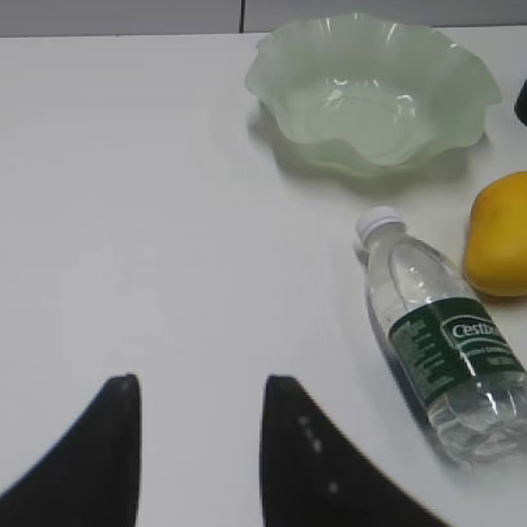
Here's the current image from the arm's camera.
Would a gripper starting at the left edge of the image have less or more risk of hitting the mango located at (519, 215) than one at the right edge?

less

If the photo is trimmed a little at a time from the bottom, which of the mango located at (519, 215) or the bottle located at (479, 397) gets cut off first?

the bottle

